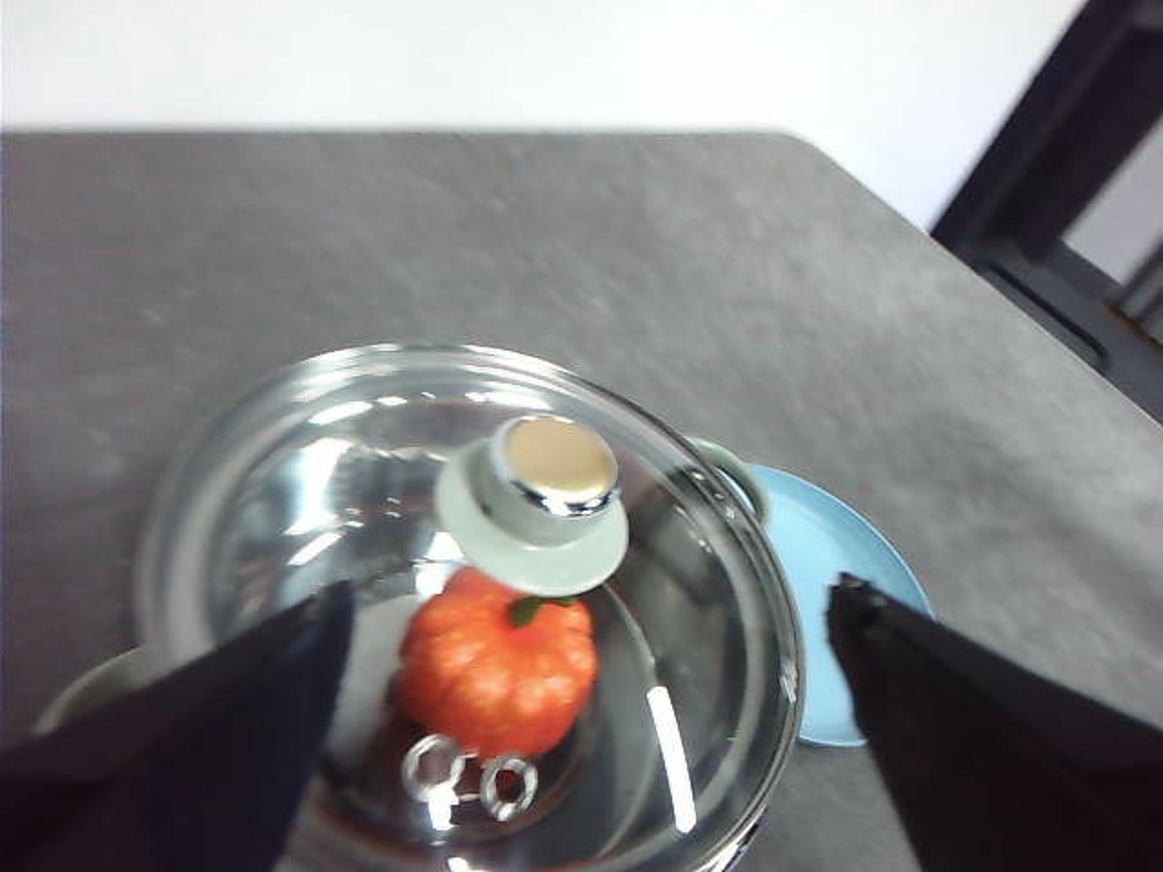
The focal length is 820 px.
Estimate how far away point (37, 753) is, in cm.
8.1
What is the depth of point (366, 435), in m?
0.369
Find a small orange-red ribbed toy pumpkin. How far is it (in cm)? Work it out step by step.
Position in the image: (497, 665)
Edge pixels: (404, 643), (587, 698)
Apparent size = √((587 - 404)² + (698 - 643)²) = 191 px
True size ≈ 7.8 cm
Distance from the camera = focal length · true size / apparent size = 820 · 7.8 / 191 = 33.5 cm
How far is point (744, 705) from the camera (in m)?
0.320
